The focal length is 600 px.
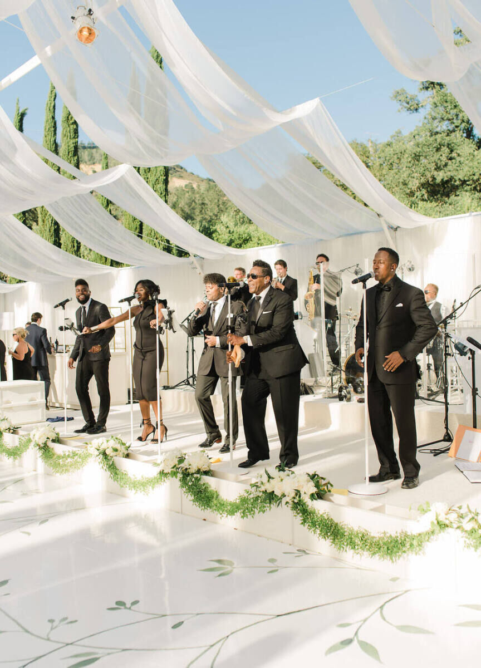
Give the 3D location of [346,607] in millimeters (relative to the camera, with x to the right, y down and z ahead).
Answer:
(459, 1183, 2594)

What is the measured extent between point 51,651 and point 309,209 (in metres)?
6.71

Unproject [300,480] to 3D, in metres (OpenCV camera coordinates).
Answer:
(0.35, 0.85, 3.48)

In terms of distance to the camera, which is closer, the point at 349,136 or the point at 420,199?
the point at 420,199

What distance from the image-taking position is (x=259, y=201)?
25.6 feet

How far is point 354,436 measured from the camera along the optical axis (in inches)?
251

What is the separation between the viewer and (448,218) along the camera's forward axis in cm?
850

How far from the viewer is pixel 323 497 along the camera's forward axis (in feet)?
11.4

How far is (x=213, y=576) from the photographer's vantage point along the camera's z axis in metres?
2.97

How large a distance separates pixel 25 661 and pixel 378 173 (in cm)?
2332

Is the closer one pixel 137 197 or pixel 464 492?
pixel 464 492

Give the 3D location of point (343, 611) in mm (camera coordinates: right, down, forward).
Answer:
(440, 1182, 2555)

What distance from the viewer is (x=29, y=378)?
881 cm

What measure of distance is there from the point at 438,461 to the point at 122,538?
274 centimetres

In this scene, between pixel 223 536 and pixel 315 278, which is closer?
pixel 223 536

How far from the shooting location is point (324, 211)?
8219 mm

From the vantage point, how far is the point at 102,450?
480 centimetres

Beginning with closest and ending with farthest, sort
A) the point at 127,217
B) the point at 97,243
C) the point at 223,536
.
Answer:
1. the point at 223,536
2. the point at 97,243
3. the point at 127,217

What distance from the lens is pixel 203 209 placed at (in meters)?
37.6

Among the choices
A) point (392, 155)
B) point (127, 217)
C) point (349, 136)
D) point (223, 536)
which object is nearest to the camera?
point (223, 536)

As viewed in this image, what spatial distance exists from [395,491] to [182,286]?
8.39 meters

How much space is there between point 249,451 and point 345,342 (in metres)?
3.80

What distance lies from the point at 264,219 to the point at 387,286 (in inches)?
177
